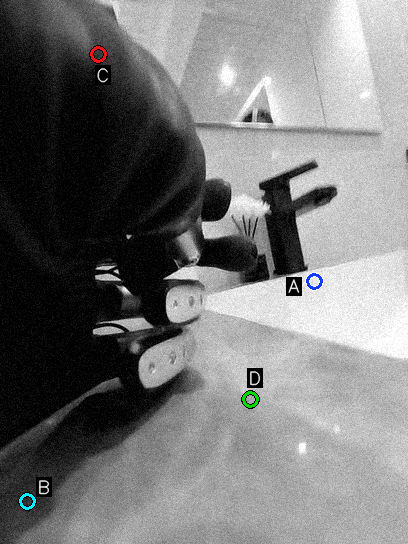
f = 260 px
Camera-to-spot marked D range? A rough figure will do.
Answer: 9 centimetres
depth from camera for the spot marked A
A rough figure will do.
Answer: 39 centimetres
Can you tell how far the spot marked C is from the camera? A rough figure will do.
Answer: 5 centimetres
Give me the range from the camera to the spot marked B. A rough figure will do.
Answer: 5 centimetres
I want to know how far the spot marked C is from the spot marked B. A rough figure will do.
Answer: 9 centimetres
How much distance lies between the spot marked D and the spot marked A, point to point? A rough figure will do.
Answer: 34 centimetres
